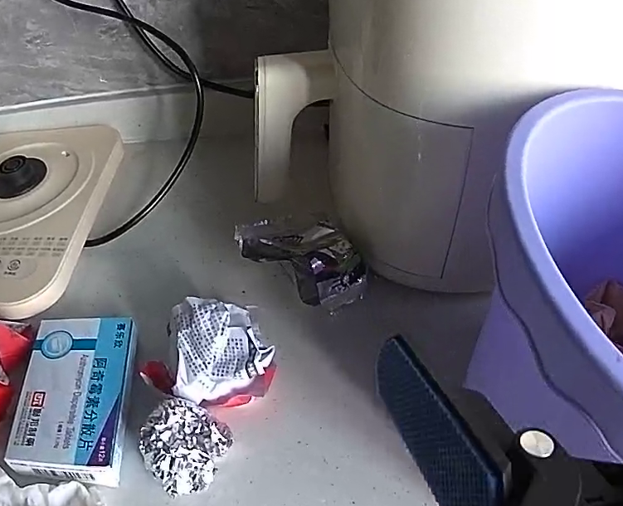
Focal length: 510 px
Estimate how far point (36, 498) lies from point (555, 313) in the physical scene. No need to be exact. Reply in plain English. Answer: It's about 26 cm.
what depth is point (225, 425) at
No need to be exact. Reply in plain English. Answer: Close to 26 cm.
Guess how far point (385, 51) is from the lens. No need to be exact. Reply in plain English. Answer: The camera is 24 cm from point (385, 51).
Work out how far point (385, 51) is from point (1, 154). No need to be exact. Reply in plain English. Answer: They're about 38 cm apart.
